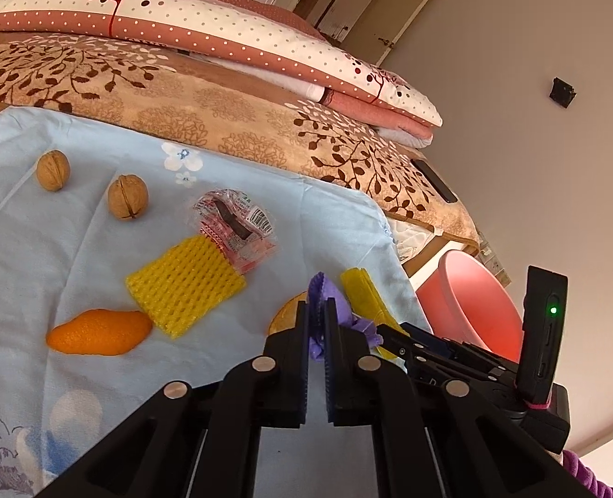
Please tell me the depth of pixel x=251, y=217 as seen from the camera. Tell me briefly.

Along the camera's viewing axis, pixel x=251, y=217 is 0.246 metres out.

Tell me the distance from the camera to pixel x=204, y=461. Tell me briefly.

Pixel x=204, y=461 lies at roughly 0.044 metres from the camera.

Tell me the distance from the camera to pixel x=407, y=86. Tell me briefly.

The camera sees pixel x=407, y=86 at a depth of 0.629 metres.

Pixel x=377, y=14 is less than 5 metres from camera, true? Answer yes or no.

yes

How far away from the viewer does pixel x=446, y=20 sit? Use a full sentence.

From where the picture was taken, pixel x=446, y=20 is about 1.559 metres away.

Estimate depth: pixel x=269, y=87. Tell me briefly.

Along the camera's viewing axis, pixel x=269, y=87 is 0.509 metres out.

Could you estimate how far pixel x=198, y=426 is from the camera? Tell me briefly.

Looking through the camera, pixel x=198, y=426 is about 0.065 metres away.

